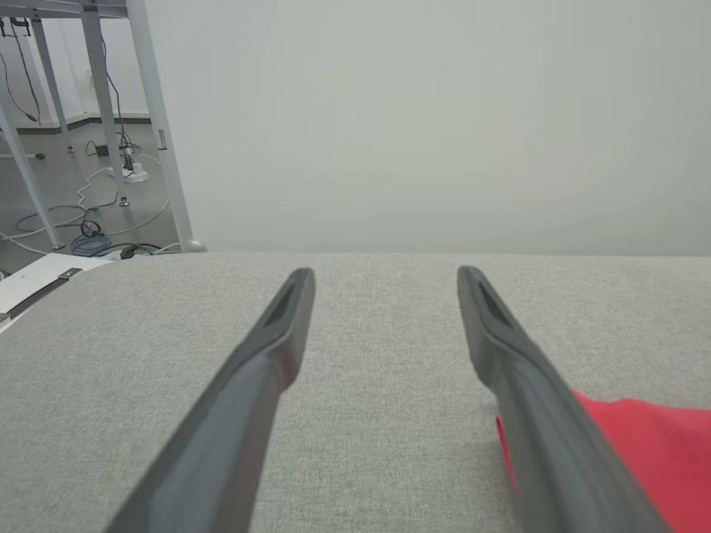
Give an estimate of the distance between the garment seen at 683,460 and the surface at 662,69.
0.632 meters
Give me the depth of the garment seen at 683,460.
0.194 meters
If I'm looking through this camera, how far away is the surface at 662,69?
0.534 meters
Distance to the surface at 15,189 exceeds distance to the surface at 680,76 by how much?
1.127 meters
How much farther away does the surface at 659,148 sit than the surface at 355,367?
0.310 meters
